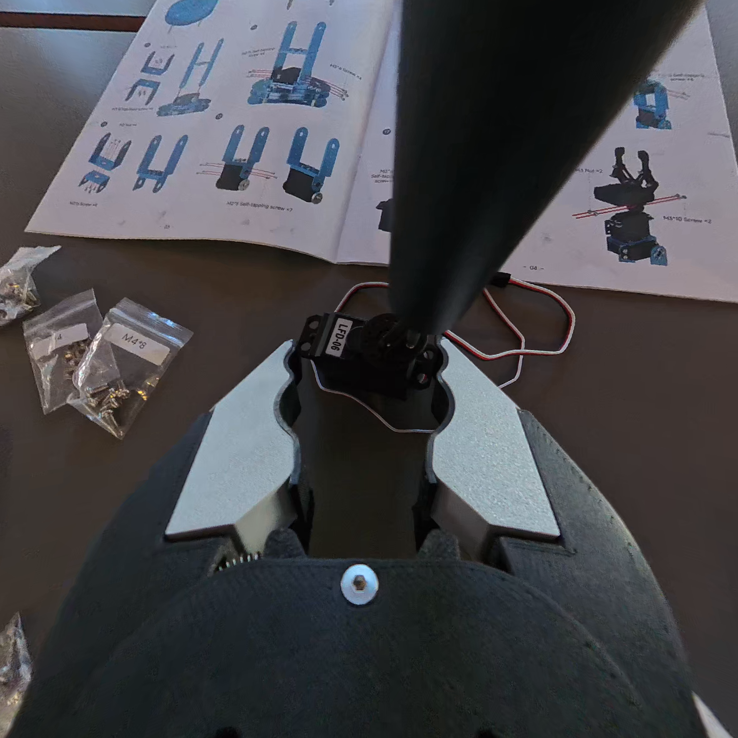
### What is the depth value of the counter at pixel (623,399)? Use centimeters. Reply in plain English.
The camera sees the counter at pixel (623,399) at a depth of 14.0 centimeters.

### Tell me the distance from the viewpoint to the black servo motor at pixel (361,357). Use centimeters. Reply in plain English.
Measured from the camera, the black servo motor at pixel (361,357) is 11.4 centimeters away.

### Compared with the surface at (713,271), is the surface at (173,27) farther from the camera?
yes

